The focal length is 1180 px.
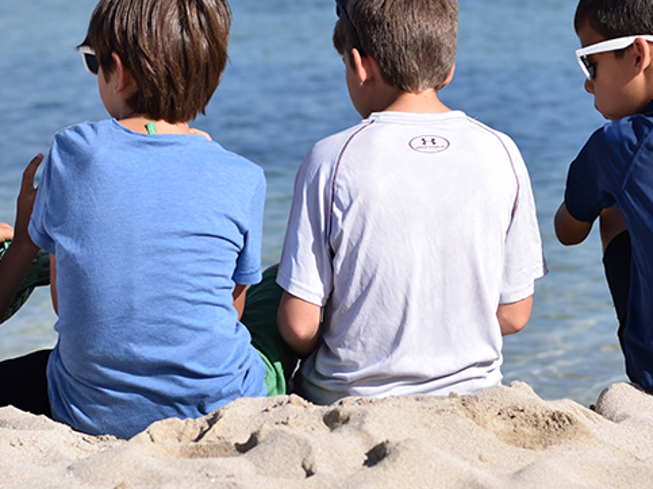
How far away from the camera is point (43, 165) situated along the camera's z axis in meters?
2.86

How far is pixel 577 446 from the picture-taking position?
279 centimetres

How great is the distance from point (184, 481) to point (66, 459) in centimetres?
36

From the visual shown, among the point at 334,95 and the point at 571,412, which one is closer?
the point at 571,412

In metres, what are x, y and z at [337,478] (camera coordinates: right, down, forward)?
(0.02, 0.50, 2.53)

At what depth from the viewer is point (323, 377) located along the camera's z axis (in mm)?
3146

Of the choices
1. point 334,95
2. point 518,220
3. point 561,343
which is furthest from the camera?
point 334,95

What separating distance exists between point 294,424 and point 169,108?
32.7 inches

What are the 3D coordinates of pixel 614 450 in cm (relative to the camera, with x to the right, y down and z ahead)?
(67, 48, 278)

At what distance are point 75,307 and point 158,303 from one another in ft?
0.66

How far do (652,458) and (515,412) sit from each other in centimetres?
33

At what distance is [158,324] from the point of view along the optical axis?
2.80 metres

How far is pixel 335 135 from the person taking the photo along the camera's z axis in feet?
9.96

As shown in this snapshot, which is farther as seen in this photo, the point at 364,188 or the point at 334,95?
the point at 334,95

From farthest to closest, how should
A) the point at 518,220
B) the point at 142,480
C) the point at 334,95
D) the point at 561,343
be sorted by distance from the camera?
the point at 334,95 > the point at 561,343 > the point at 518,220 > the point at 142,480

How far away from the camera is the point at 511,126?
388 inches

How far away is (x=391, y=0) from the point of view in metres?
2.99

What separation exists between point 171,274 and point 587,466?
1.04 meters

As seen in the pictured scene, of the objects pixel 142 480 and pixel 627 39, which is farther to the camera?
pixel 627 39

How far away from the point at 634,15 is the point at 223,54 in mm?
1133

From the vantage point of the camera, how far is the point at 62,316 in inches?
112

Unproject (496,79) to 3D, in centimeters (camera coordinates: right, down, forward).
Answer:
(177, -172, 1217)

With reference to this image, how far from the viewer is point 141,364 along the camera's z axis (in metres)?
2.85
